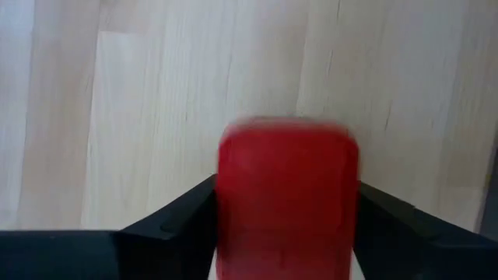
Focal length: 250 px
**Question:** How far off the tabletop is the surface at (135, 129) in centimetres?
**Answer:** Measured up from the tabletop, the surface at (135, 129) is at 0.0 cm.

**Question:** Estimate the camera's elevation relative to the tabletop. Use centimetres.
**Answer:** The camera is 16.4 cm above the tabletop.

